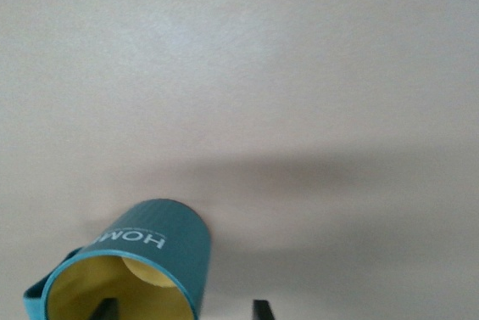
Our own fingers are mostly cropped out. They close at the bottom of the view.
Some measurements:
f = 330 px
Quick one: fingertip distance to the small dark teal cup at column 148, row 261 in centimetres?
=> 3.5
